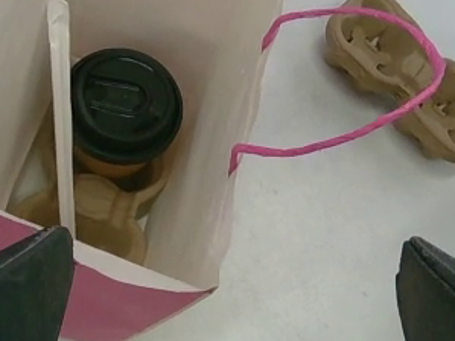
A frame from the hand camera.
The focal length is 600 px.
Does the black round lid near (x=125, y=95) come in narrower than 0.05 m? (Y/N) N.
Move the black round lid, not the camera: which way, horizontally, gets it centred in the image? right
